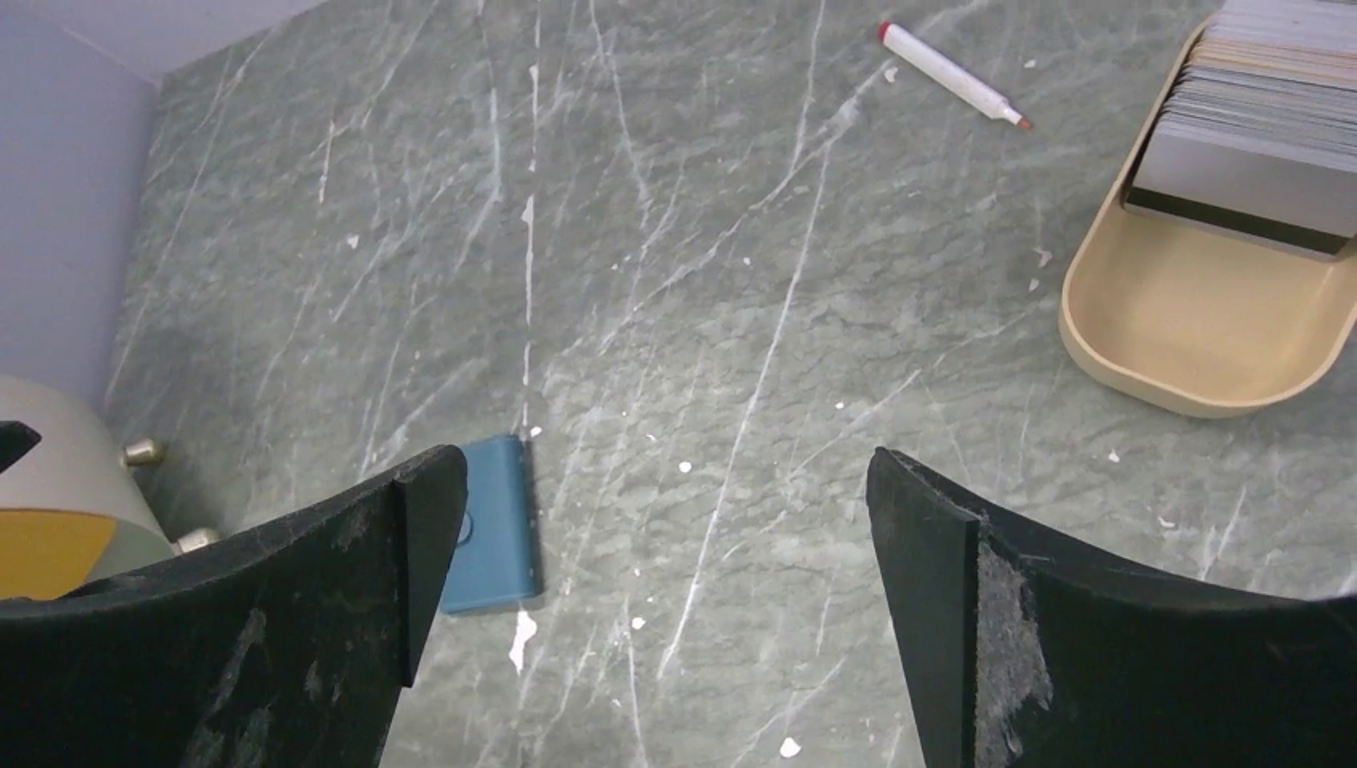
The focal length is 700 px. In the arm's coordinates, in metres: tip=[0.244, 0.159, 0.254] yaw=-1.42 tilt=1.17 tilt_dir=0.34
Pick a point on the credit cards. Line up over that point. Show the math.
Credit cards: at (1264, 112)
Going straight down, the gripper lands at: (868, 527)
Offset right in the image ≈ 0.183 m
Offset up in the image ≈ 0.161 m
Image right, in the arm's axes = (cos(yaw), sin(yaw)) = (cos(-1.42), sin(-1.42)) = (0.150, -0.989)
Image up, in the arm's axes = (-sin(yaw), cos(yaw)) = (0.989, 0.150)
Move = offset right × image right + offset up × image up = 0.183 × (0.150, -0.989) + 0.161 × (0.989, 0.150) = (0.187, -0.157) m
Goal = tip + move = (0.244, 0.159) + (0.187, -0.157) = (0.431, 0.002) m
Distance to move = √(0.187² + (-0.157)²) = 0.244 m
Lined up before the move (within 0.02 m)? 0.244 ≥ 0.02, so no
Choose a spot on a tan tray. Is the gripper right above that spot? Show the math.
Tan tray: at (1191, 343)
Going straight down, the gripper lands at: (868, 527)
Offset right in the image ≈ 0.156 m
Offset up in the image ≈ 0.081 m
Image right, in the arm's axes = (cos(yaw), sin(yaw)) = (cos(-1.42), sin(-1.42)) = (0.150, -0.989)
Image up, in the arm's axes = (-sin(yaw), cos(yaw)) = (0.989, 0.150)
Move = offset right × image right + offset up × image up = 0.156 × (0.150, -0.989) + 0.081 × (0.989, 0.150) = (0.104, -0.142) m
Goal = tip + move = (0.244, 0.159) + (0.104, -0.142) = (0.348, 0.017) m
Distance to move = √(0.104² + (-0.142)²) = 0.176 m
Lined up (within 0.02 m)? 0.176 ≥ 0.02, so no
